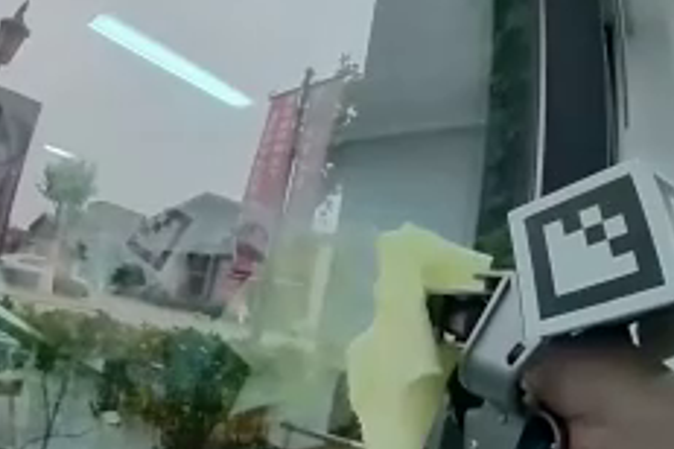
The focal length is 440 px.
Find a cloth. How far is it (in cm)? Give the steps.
Position in the image: (401, 342)
Endpoints: (365, 448), (441, 237)
Size in pixels = sqrt((441 - 365)^2 + (448 - 237)^2) = 224 px
True size ≈ 15.5 cm
Depth = focal length * true size / size in pixels = 440 * 15.5 / 224 = 30.4 cm
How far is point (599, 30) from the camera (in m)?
0.71
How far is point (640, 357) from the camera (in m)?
0.16
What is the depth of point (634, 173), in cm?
15.4
